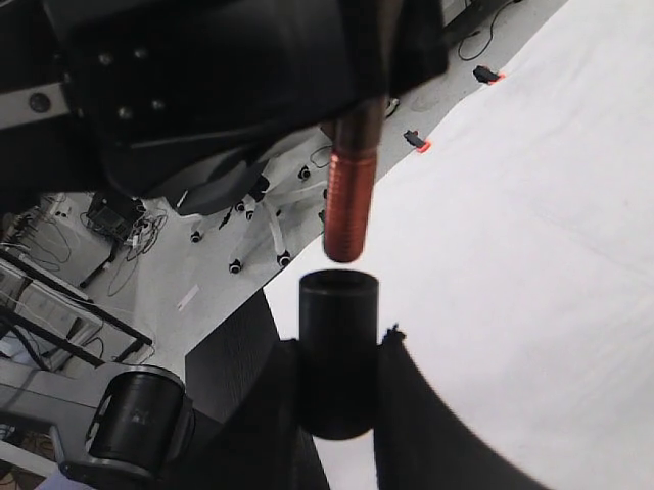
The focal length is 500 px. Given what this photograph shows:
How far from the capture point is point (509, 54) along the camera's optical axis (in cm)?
215.2

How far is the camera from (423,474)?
6.9 cm

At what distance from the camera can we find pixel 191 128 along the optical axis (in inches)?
4.45

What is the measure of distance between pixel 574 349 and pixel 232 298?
2.116m

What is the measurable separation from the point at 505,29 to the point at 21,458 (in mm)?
2713

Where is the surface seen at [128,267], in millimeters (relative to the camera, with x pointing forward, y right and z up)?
(3652, -1471, -322)

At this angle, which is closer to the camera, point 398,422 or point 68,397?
point 398,422

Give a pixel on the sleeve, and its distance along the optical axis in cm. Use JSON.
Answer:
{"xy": [337, 317], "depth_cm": 10.5}

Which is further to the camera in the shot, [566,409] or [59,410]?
[59,410]

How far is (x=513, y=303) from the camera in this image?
1.461 feet

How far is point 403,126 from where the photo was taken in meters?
2.365

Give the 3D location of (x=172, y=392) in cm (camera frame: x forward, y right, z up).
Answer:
(46.6, -14.7, -15.6)

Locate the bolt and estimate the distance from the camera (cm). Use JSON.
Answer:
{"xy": [347, 195], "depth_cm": 11.3}

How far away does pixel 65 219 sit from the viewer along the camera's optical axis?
3580 millimetres

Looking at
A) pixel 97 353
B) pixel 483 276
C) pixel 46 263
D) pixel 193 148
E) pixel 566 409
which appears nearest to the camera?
pixel 193 148

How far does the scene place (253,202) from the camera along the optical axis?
8.659ft

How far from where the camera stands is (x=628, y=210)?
429 mm

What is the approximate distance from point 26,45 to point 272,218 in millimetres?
2299
